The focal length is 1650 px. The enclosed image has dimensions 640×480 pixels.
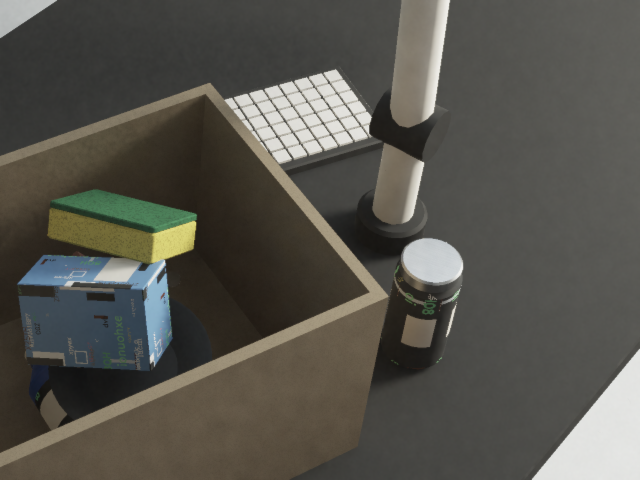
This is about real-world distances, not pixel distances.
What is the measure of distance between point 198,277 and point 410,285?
0.812 feet

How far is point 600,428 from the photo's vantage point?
2769 millimetres

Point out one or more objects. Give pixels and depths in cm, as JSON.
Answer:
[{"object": "jar", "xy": [422, 303], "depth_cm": 155.1}, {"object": "sponge", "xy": [122, 226], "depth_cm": 142.2}]

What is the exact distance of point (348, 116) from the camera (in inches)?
72.70

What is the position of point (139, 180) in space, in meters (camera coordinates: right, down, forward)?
(-0.173, -0.057, 1.578)

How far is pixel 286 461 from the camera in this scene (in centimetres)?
150.0

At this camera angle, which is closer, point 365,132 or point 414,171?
point 414,171

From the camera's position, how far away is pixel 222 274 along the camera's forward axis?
166.5 cm

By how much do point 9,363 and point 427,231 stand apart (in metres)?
0.468

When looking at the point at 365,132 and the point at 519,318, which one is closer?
the point at 519,318

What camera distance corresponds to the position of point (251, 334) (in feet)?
5.366

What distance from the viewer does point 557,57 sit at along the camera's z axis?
1977 millimetres

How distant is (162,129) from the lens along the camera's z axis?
1546 mm

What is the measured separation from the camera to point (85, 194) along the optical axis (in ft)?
4.886

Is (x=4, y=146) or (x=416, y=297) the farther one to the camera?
(x=4, y=146)

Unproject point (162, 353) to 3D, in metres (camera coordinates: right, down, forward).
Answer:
(-0.137, 0.099, 1.430)

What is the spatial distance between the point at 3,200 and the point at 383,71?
590 millimetres

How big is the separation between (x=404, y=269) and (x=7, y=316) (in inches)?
15.44
